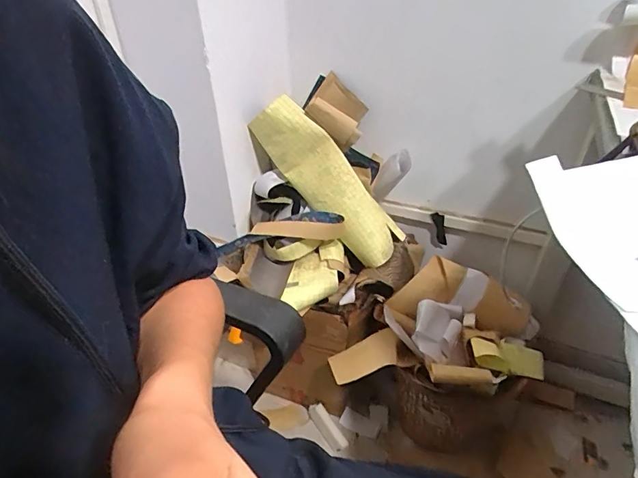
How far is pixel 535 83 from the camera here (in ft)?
2.54

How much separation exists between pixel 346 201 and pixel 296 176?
110 mm

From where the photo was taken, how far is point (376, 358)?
0.82 metres

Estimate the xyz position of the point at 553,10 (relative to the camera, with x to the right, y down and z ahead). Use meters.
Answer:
(0.277, -0.270, 0.514)

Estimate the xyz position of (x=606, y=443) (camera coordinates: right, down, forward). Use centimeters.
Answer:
(61.2, 43.6, 92.9)

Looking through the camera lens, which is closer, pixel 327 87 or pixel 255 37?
pixel 327 87

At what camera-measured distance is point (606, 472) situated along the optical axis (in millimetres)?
898

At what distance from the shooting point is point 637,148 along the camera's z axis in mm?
376

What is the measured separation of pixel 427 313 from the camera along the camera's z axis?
0.77 metres

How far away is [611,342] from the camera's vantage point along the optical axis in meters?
0.98

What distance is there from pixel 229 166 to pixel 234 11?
1.596ft

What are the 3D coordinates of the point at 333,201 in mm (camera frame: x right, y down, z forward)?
(28, -70, 823)

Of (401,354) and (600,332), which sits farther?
(600,332)

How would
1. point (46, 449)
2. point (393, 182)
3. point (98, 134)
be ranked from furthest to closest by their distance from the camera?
point (393, 182)
point (98, 134)
point (46, 449)

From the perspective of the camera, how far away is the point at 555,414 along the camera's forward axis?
3.290 feet

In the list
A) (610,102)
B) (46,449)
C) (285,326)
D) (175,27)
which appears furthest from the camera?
(175,27)

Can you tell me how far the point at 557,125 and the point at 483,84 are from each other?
0.19 meters

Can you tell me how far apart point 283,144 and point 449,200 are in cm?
38.4

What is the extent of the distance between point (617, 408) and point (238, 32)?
4.076ft

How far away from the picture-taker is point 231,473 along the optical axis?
151mm

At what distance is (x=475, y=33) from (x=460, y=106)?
28.9 centimetres

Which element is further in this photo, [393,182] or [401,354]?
[393,182]

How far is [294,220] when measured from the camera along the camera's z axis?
2.723 ft
